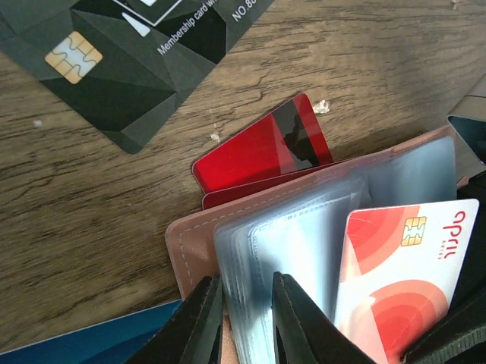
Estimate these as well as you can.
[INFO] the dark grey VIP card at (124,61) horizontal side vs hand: left
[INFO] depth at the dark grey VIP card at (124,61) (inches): 3.2
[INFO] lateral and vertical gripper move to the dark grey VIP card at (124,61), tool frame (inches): left 1.3 and up 2.7
